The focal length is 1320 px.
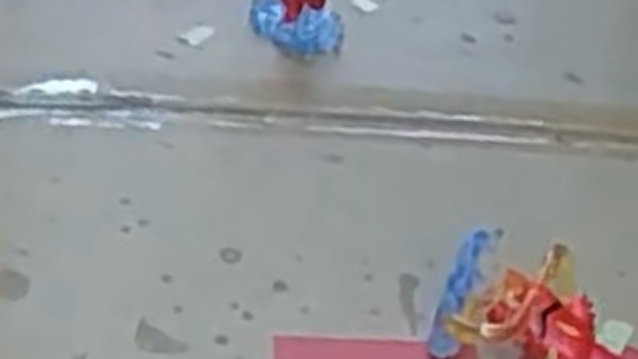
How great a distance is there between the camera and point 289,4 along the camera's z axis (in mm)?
471

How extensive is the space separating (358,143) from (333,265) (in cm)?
6.1

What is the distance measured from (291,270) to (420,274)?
0.039m

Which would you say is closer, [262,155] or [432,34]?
[262,155]

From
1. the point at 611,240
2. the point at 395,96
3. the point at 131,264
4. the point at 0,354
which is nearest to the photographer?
the point at 0,354

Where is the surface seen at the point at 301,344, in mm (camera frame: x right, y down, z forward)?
(-5, 45, 363)

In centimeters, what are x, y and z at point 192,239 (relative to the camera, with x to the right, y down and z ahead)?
(-3.7, 1.8, 38.7)

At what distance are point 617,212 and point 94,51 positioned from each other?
0.185 meters

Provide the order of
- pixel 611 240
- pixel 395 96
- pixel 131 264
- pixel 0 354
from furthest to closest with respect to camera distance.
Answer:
1. pixel 395 96
2. pixel 611 240
3. pixel 131 264
4. pixel 0 354

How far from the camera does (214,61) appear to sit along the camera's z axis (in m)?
0.462

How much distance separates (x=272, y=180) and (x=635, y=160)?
0.130 m

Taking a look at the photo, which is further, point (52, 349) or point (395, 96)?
point (395, 96)

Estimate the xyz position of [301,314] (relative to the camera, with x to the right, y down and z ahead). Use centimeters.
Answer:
(-0.5, 3.8, 37.1)

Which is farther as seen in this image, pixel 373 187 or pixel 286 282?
pixel 373 187

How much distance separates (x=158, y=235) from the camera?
0.387m

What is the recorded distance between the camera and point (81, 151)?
410 millimetres

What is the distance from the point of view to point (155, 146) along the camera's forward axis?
0.418 meters

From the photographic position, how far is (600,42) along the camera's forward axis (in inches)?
20.24

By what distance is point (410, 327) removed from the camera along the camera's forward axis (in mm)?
378

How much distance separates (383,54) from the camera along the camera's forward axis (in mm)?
481

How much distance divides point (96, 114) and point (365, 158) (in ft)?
0.289

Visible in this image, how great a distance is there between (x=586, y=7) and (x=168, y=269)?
241 millimetres

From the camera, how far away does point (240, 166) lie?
1.372ft
